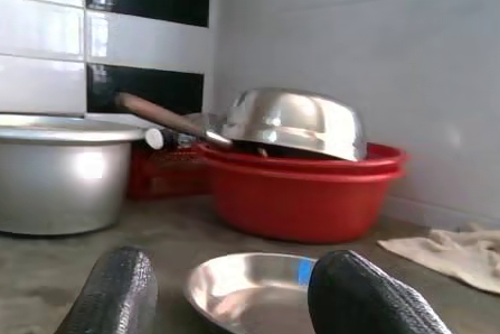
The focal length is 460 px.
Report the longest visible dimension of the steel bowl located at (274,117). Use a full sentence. The length of the steel bowl located at (274,117) is about 17.0 cm.
